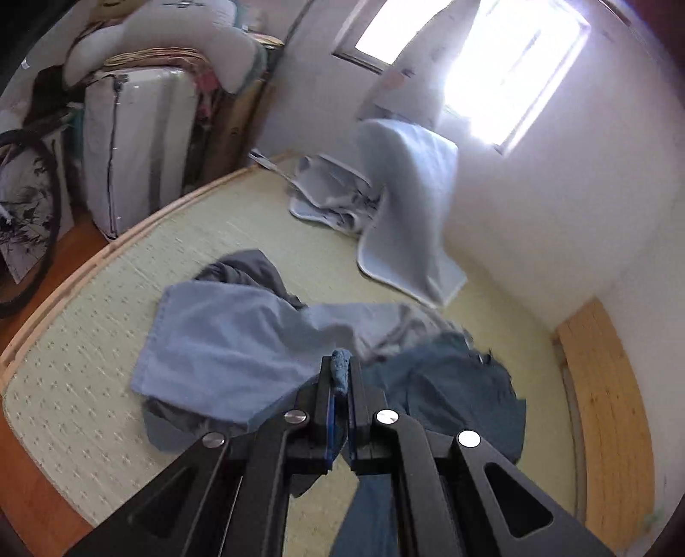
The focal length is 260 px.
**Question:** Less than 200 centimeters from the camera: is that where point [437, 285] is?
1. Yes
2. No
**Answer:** 1

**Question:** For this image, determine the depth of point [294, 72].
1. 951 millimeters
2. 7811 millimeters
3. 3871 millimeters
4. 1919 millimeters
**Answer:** 1

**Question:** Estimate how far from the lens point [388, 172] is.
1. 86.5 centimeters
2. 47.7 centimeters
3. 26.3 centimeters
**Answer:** 1

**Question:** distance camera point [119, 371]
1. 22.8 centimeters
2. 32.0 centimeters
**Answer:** 2

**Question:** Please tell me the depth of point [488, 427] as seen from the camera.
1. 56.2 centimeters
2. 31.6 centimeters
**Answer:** 1

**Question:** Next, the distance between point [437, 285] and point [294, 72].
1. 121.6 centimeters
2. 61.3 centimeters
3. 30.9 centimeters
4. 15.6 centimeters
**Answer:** 1

